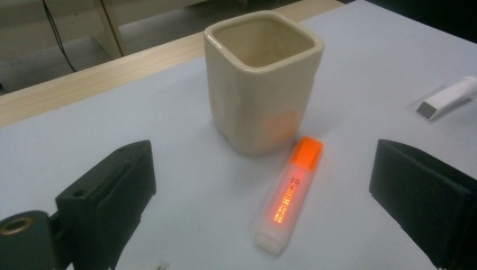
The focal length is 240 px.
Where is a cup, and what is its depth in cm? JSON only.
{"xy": [263, 52], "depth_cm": 25.2}
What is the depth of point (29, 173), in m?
0.229
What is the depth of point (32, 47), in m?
1.096
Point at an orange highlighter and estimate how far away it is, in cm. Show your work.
Location: (272, 236)
Edge pixels: (276, 188), (303, 200)
Span in the image = √((303 − 276)² + (200 − 188)²) = 30 px
Physical span ≈ 2.5 cm
Depth = focal length × physical span / span in the image = 240 × 2.5 / 30 = 20.0 cm
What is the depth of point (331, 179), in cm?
23.5
